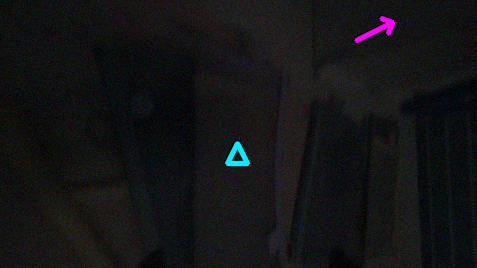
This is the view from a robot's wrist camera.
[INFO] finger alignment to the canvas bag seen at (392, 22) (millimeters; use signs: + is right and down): (176, -108)
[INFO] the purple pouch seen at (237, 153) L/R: left
